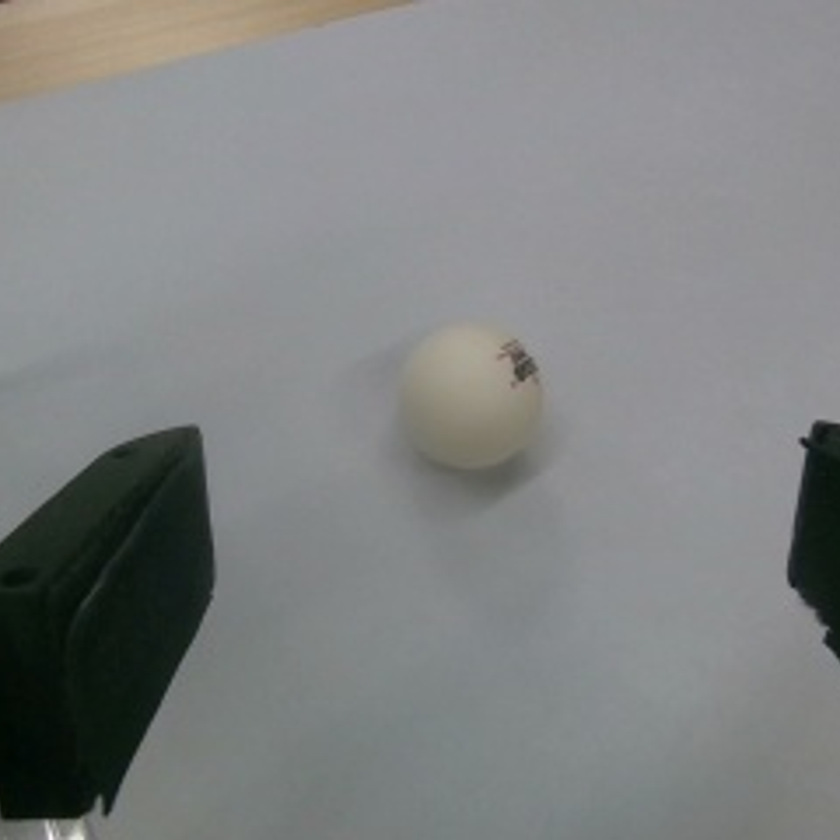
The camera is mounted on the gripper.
- I'm about to grab the ping-pong ball seen at [470, 376]. How wide is it?
- 3.6 cm
